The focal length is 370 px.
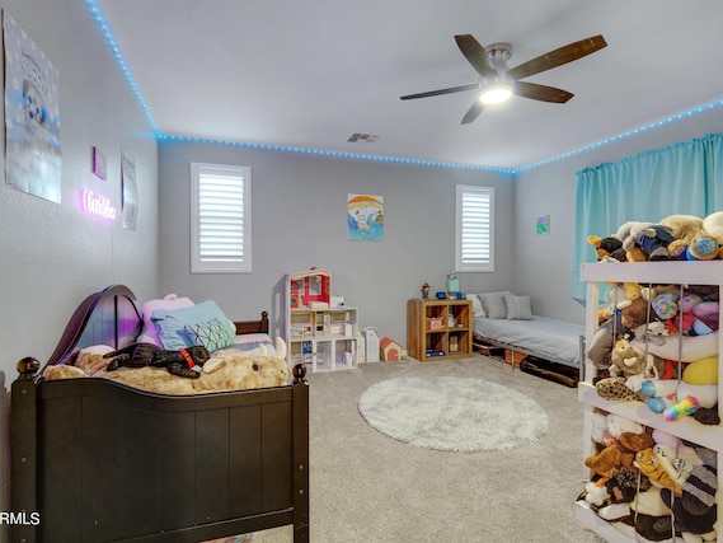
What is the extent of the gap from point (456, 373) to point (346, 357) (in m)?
1.27

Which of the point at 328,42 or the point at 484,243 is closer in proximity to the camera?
the point at 328,42

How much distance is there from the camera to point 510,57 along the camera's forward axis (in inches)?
94.5

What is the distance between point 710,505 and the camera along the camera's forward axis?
46.5 inches

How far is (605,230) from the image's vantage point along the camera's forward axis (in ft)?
13.4

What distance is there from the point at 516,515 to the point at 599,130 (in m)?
3.68

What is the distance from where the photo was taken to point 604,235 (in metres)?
4.10

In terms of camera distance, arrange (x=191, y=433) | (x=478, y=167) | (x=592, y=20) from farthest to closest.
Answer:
(x=478, y=167) > (x=592, y=20) > (x=191, y=433)

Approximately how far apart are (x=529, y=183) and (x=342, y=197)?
268 cm

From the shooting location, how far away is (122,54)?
92.0 inches

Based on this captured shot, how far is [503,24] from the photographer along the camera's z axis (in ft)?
6.85

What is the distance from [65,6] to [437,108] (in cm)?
252

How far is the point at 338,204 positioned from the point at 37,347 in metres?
3.59

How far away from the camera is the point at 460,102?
3.05 m

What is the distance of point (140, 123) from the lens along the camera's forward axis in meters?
3.01

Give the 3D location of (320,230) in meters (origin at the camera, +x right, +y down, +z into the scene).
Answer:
(-0.50, -0.50, 4.54)

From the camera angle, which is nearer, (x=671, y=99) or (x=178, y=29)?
(x=178, y=29)

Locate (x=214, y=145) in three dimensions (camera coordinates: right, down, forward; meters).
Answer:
(-1.64, -1.39, 4.07)

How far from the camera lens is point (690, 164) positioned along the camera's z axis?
3302 millimetres

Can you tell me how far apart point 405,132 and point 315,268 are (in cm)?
186

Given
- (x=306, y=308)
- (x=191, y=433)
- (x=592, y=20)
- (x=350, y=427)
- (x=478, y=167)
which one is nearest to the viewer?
(x=191, y=433)

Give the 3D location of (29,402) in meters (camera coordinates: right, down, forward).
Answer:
(-0.98, 0.39, 1.08)
